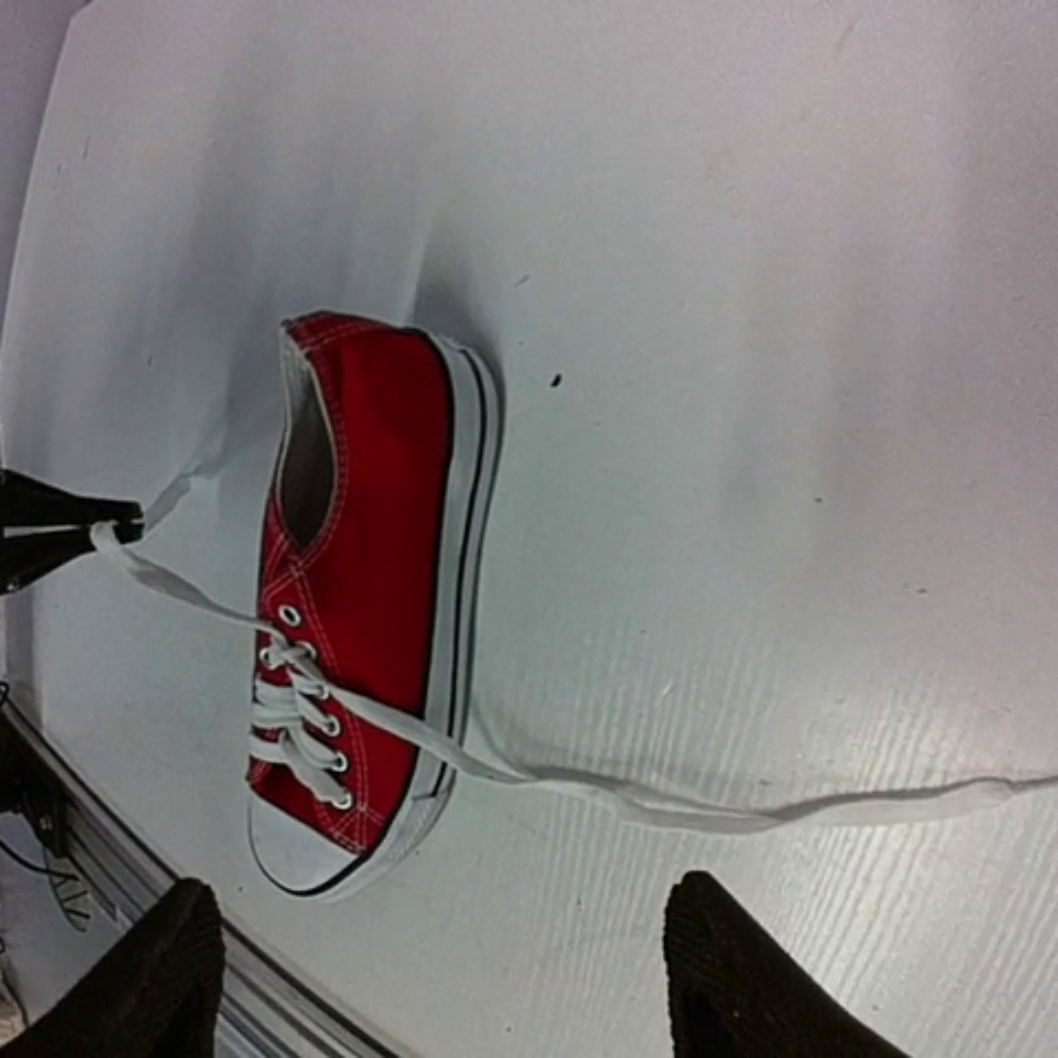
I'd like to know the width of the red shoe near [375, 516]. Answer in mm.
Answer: around 79 mm
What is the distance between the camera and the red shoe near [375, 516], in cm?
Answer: around 26.0 cm
